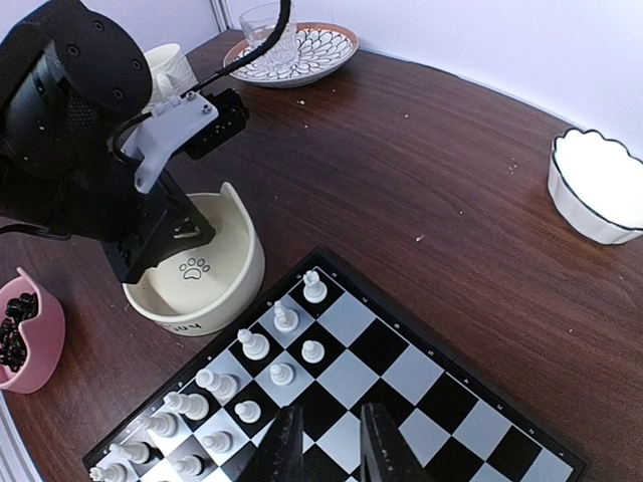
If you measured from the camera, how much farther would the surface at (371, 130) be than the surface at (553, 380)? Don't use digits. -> seventeen centimetres
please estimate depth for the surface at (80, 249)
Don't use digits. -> thirty-three centimetres
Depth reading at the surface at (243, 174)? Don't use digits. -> thirty-six centimetres
